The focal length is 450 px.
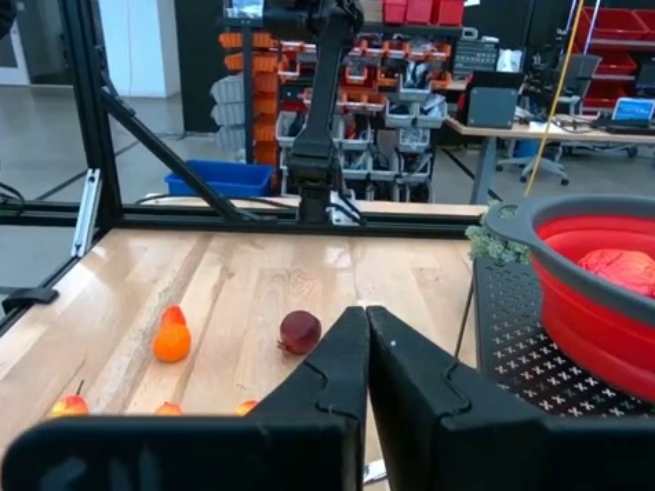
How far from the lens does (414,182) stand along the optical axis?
2.478 meters

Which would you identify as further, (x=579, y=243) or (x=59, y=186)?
(x=59, y=186)

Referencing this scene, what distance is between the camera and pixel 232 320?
1.816 feet

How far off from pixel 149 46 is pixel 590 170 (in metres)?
4.929

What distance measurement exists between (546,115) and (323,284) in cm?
253.4

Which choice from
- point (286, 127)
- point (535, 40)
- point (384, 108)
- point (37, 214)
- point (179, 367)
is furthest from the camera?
point (535, 40)

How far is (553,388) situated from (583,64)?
13.800 ft

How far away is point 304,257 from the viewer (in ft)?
2.366

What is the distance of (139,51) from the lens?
5.110 m

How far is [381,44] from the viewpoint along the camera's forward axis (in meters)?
2.319

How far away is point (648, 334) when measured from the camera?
229 mm

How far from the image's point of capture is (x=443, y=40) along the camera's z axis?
2.201m

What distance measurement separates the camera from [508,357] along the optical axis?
0.996ft

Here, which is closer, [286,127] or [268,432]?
[268,432]

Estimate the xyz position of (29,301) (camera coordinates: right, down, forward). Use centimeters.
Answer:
(-38.5, 7.2, 55.9)

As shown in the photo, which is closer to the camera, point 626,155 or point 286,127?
point 286,127

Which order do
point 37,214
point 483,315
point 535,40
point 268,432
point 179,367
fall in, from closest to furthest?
point 268,432
point 483,315
point 179,367
point 37,214
point 535,40

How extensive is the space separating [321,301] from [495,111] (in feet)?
6.689

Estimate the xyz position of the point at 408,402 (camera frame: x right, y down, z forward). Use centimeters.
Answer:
(1.2, 2.4, 6.7)

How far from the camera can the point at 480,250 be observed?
574 mm

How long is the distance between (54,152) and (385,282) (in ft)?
13.303

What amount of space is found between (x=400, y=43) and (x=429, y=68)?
208 millimetres

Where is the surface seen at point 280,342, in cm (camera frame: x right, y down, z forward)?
(-5.5, 11.5, 52.0)
